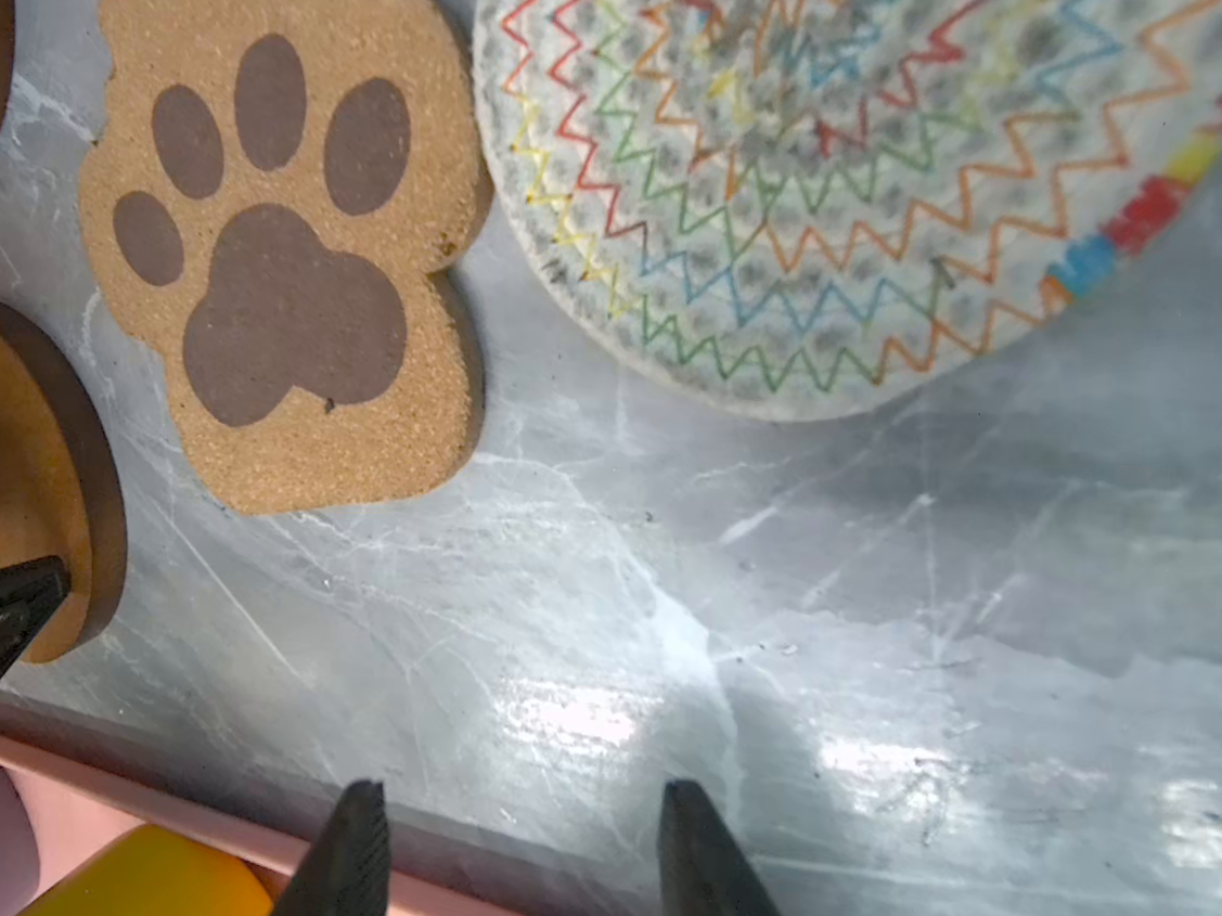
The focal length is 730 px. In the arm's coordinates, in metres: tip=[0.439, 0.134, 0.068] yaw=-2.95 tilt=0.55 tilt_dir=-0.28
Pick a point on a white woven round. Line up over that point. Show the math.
White woven round: at (871, 55)
Where the gripper would land: (659, 625)
Offset right in the image ≈ 0.029 m
Offset up in the image ≈ 0.091 m
Image right, in the arm's axes = (cos(yaw), sin(yaw)) = (cos(-2.95), sin(-2.95)) = (-0.982, -0.190)
Image up, in the arm's axes = (-sin(yaw), cos(yaw)) = (0.190, -0.982)
Move = offset right × image right + offset up × image up = 0.029 × (-0.982, -0.190) + 0.091 × (0.190, -0.982) = (-0.011, -0.095) m
Goal = tip + move = (0.439, 0.134) + (-0.011, -0.095) = (0.428, 0.039) m
Distance to move = √((-0.011)² + (-0.095)²) = 0.096 m
Already lined up (within 0.02 m)? 0.096 ≥ 0.02, so no
